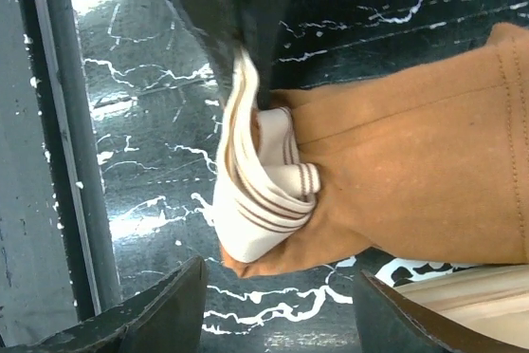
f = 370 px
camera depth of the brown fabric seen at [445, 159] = 145 mm
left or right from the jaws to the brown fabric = right
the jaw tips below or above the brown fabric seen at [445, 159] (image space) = below
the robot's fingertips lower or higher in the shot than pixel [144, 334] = higher
